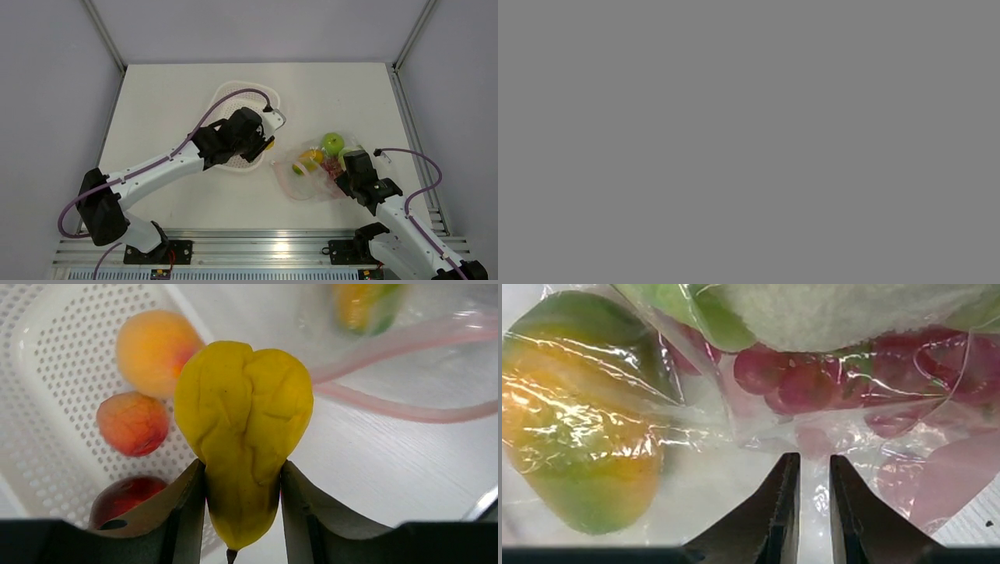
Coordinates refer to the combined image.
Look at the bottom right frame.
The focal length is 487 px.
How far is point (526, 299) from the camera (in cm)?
25.1
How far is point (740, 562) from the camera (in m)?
0.07
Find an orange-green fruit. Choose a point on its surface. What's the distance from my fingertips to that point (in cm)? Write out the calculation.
Where the fingertips would meet: at (813, 466), depth ≈ 14.9 cm
Orange-green fruit: at (579, 423), depth ≈ 17.5 cm
Ahead = object depth - fingertip depth = 17.5 - 14.9 = 2.6 cm
Right of the fingertips ≈ -8.5 cm
Down from the fingertips ≈ -1.2 cm
Distance = √(ahead² + right² + down²) = √(2.6² + (-8.5)² + (-1.2)²) = 9.0 cm
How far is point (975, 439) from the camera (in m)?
0.17
